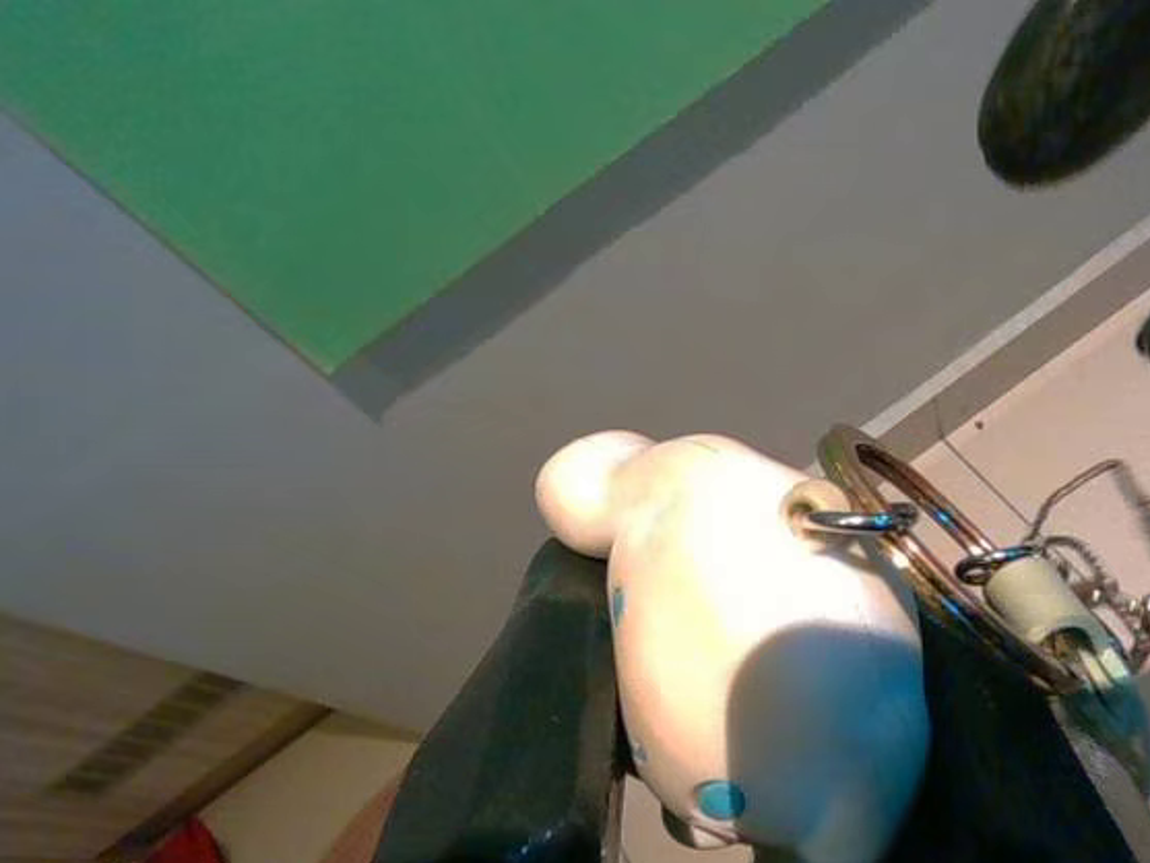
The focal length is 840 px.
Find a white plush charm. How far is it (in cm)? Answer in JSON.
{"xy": [769, 655], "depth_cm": 6.1}
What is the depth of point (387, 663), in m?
0.817
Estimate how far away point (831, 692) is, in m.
0.060
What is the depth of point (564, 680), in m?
0.066
